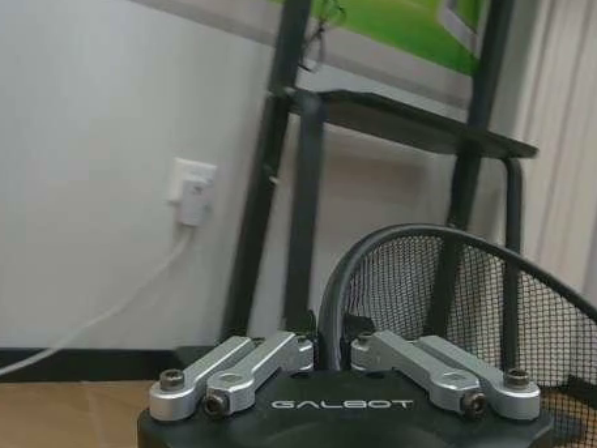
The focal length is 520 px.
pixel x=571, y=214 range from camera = 131.1 cm
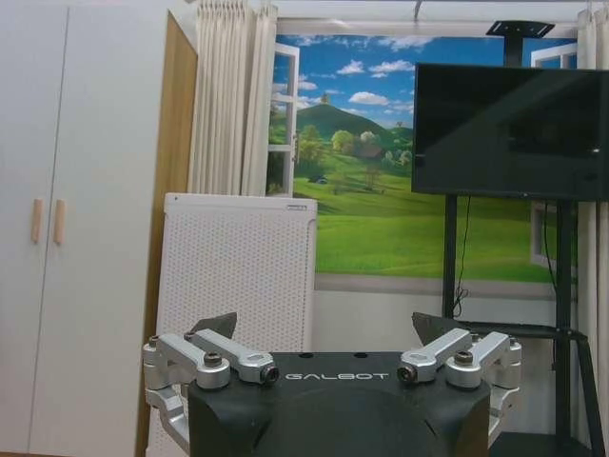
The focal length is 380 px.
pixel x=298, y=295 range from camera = 131.5 cm
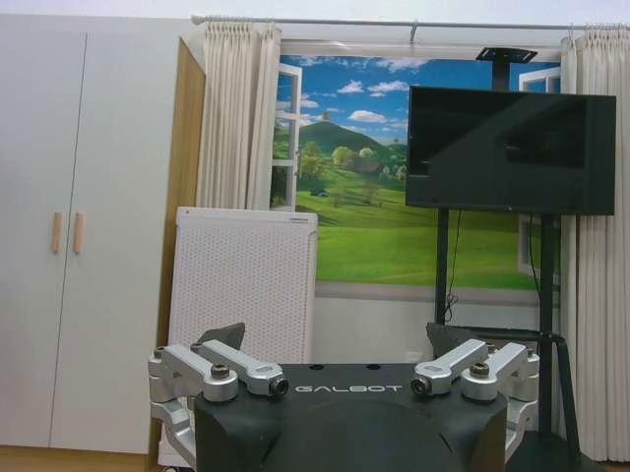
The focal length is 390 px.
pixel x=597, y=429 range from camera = 176.6 cm
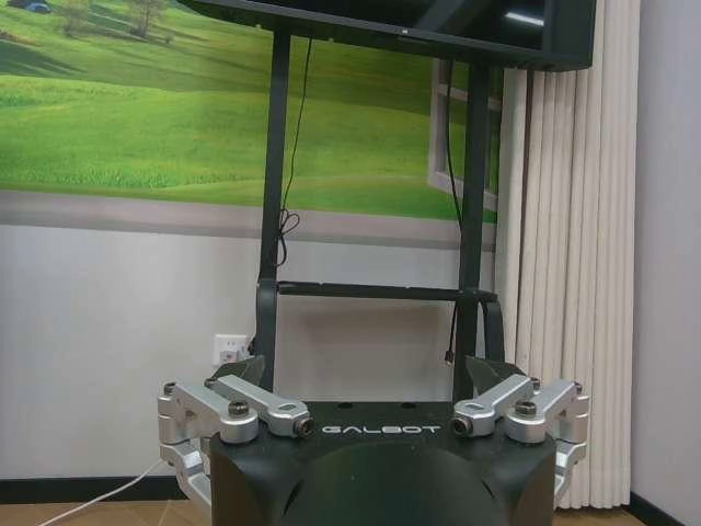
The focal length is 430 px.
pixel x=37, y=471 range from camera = 104.5 cm
